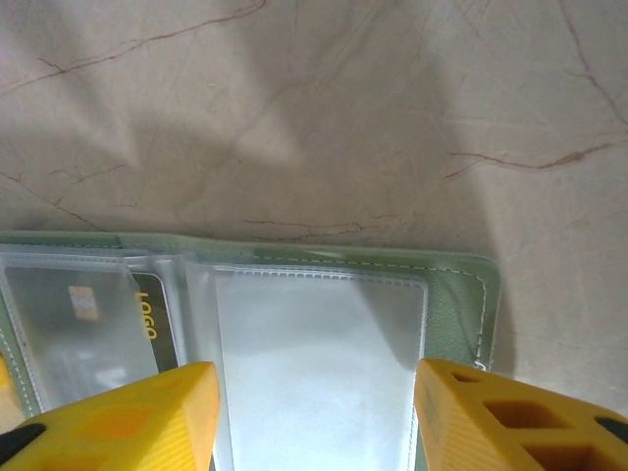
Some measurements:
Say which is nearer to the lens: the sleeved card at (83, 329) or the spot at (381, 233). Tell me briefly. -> the spot at (381, 233)
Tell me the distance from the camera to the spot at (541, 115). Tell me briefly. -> Approximately 7.8 centimeters.
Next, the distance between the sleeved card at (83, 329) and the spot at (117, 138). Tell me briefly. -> Estimated: 5.9 centimeters.
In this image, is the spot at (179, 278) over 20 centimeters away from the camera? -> No
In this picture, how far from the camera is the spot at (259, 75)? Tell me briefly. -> Somewhere near 9.0 centimeters.
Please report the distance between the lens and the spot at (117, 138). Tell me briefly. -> Maybe 10.5 centimeters.
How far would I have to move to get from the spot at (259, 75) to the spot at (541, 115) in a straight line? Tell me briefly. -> I'd say 6.1 centimeters.
